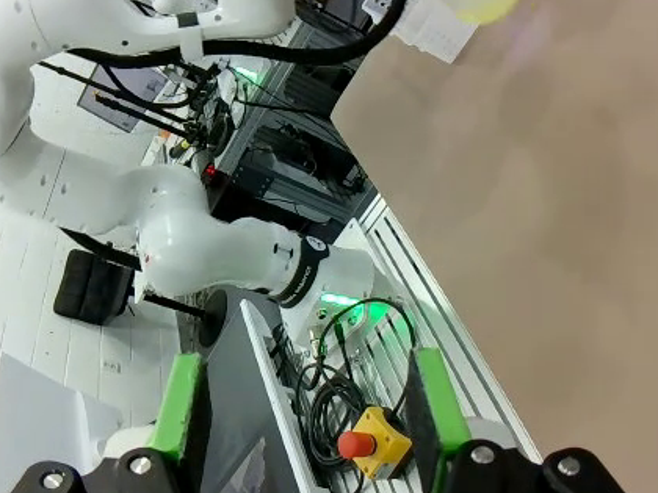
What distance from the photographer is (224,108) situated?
1982 millimetres

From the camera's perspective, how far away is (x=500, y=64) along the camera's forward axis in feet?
2.131

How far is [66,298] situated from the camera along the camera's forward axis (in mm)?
2657

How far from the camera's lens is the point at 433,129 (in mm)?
728

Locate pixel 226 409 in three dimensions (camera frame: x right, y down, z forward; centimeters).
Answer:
(-20.0, 32.4, 108.1)

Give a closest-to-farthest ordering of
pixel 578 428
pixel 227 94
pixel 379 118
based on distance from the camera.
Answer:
pixel 578 428, pixel 379 118, pixel 227 94

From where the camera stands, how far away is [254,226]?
33.45 inches

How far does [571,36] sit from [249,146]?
5.739 ft

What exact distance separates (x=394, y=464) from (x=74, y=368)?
2.054 metres

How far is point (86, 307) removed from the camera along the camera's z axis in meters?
2.712

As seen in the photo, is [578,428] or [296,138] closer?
[578,428]

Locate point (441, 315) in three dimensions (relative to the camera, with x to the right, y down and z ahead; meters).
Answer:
(0.161, 0.098, 0.796)

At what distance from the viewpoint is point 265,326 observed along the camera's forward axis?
3.684 ft

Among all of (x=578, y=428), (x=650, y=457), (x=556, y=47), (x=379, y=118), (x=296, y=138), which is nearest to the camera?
(x=650, y=457)

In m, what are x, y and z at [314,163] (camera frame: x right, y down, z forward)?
(-0.060, -0.344, 2.334)

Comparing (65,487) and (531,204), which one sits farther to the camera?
(531,204)

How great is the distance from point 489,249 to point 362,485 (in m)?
0.414

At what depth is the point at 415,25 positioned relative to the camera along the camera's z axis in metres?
0.783

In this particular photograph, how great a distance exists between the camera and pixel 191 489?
10.7 cm

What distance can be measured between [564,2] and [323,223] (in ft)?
5.909

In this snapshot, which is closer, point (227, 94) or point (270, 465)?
point (270, 465)

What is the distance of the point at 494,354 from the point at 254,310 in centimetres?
69.9

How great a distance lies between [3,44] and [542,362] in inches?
26.55
